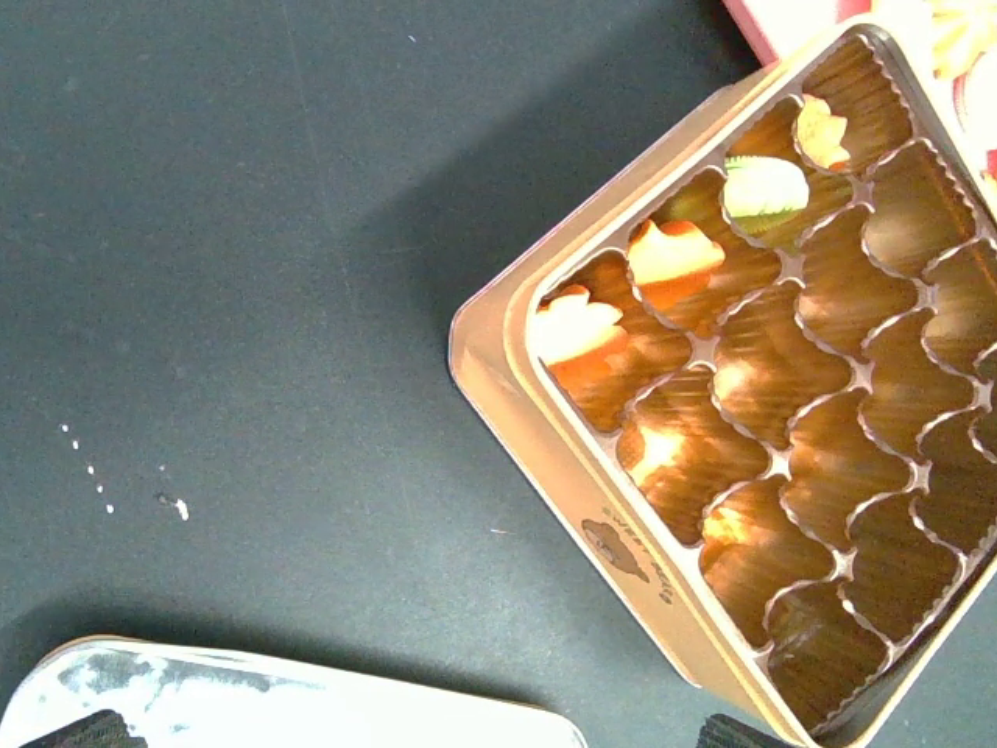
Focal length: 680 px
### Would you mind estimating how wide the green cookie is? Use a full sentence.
The true width of the green cookie is 18 millimeters.

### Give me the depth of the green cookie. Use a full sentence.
The camera's distance to the green cookie comes out to 219 millimeters.

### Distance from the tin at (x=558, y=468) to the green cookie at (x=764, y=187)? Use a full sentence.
The direct distance between the green cookie and the tin works out to 113 millimeters.

